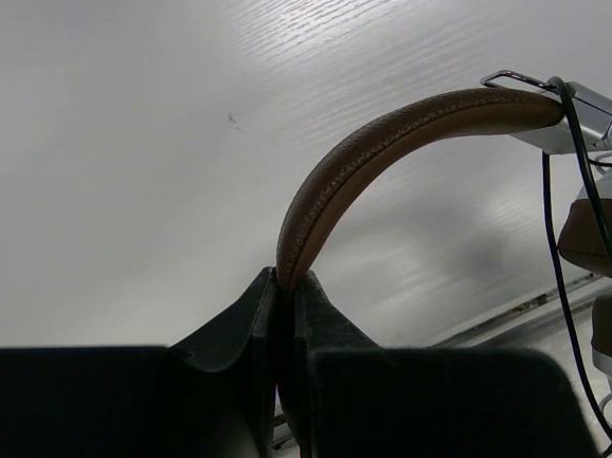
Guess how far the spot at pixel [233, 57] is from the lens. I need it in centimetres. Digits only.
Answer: 25.3
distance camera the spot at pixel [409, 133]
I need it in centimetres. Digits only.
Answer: 12.3
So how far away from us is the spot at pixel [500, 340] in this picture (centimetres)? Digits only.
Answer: 28.4
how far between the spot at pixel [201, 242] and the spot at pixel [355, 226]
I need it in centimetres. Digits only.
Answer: 10.1
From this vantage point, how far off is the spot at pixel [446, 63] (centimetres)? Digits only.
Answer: 25.7
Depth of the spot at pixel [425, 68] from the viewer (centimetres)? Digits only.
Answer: 25.7
